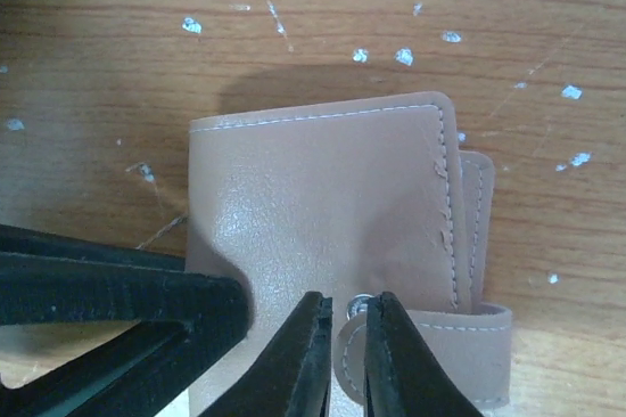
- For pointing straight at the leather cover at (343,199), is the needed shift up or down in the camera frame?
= up
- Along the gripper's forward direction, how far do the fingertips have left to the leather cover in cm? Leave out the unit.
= 2.3
